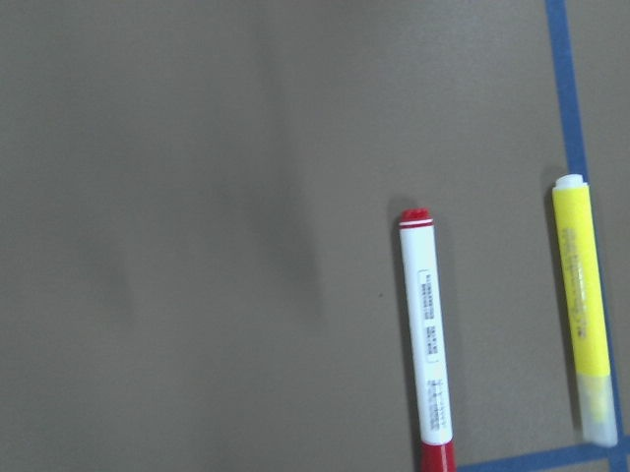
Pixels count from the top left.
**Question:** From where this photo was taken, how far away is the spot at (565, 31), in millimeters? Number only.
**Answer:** 229

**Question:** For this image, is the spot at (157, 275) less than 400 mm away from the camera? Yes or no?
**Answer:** Yes.

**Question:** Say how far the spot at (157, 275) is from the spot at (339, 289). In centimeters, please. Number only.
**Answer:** 9.1

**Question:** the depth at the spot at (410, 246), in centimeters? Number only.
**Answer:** 21.9

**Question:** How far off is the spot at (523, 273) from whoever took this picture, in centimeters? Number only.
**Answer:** 23.3

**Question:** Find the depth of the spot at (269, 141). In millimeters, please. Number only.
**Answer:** 227

